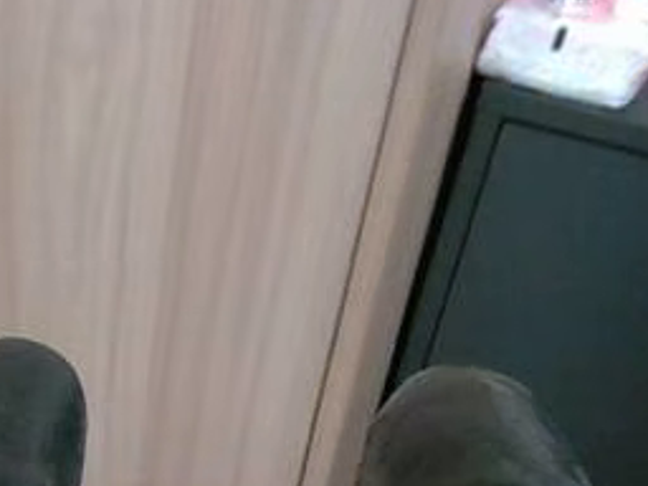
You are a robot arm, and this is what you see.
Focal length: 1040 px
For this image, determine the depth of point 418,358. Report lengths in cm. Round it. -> Estimated at 74 cm.
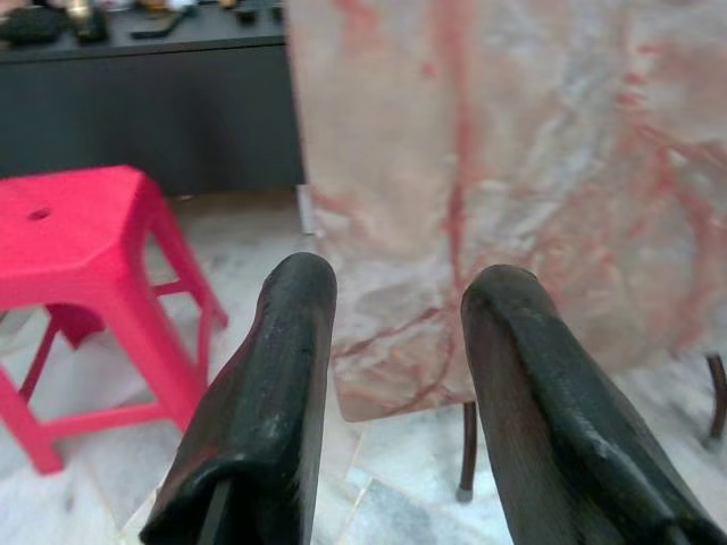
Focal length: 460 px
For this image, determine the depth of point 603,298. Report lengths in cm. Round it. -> Estimated at 55 cm.
